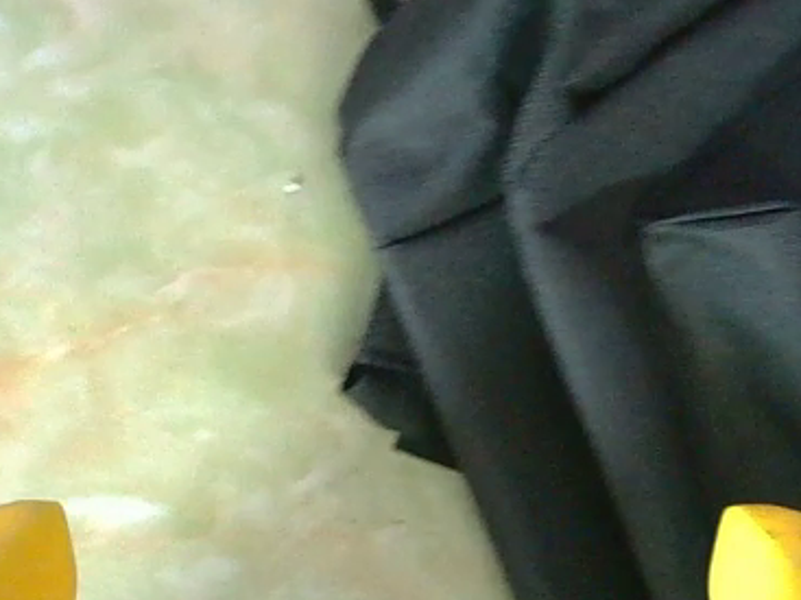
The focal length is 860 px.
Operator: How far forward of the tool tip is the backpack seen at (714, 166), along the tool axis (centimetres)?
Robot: 12
